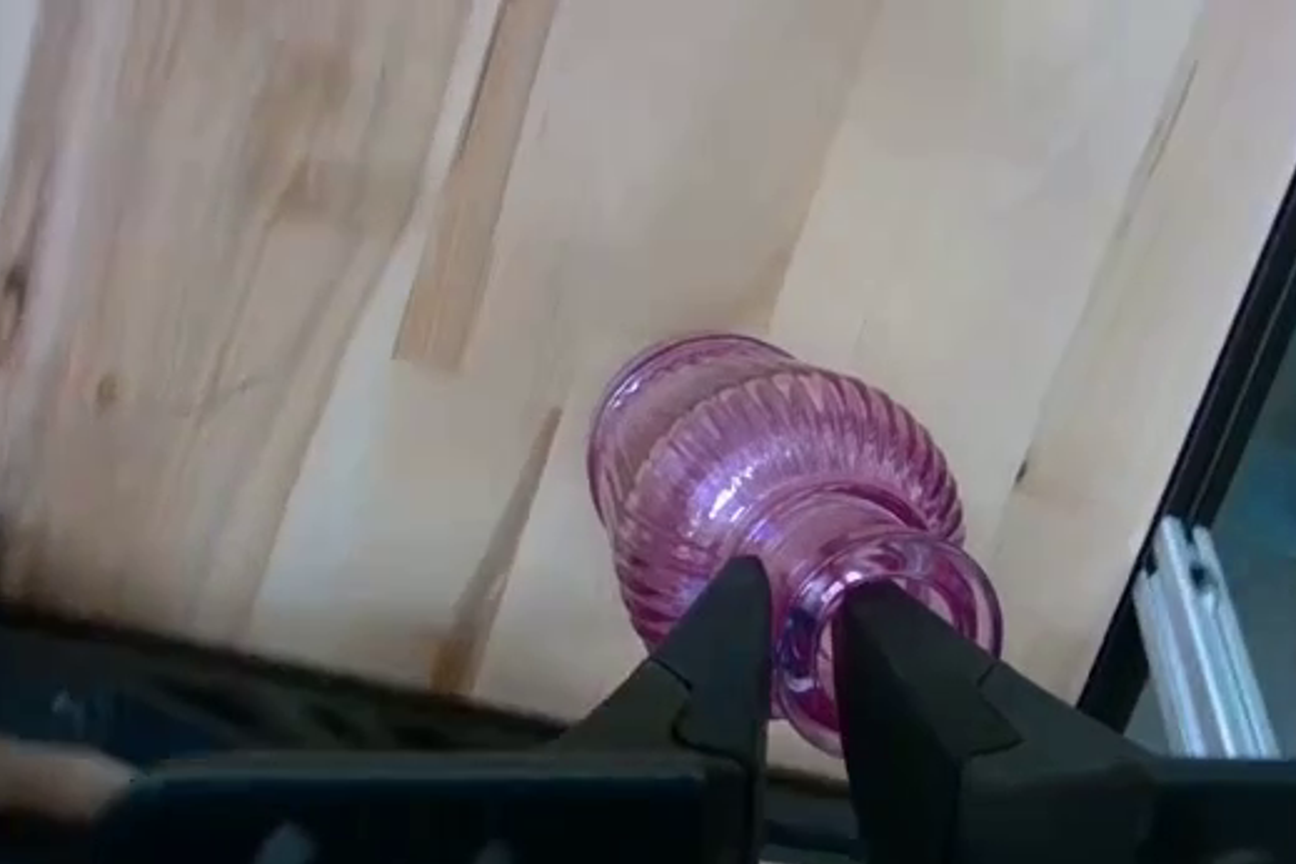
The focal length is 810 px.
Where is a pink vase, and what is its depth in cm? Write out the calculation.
Position in the image: (760, 460)
Edge pixels: (633, 621), (927, 432)
Size in pixels = sqrt((927 - 633)^2 + (621 - 432)^2) = 350 px
True size: about 5.6 cm
Distance = focal length * true size / size in pixels = 810 * 5.6 / 350 = 13.0 cm
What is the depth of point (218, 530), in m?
0.199
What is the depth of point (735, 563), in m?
0.103
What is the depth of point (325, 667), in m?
0.211
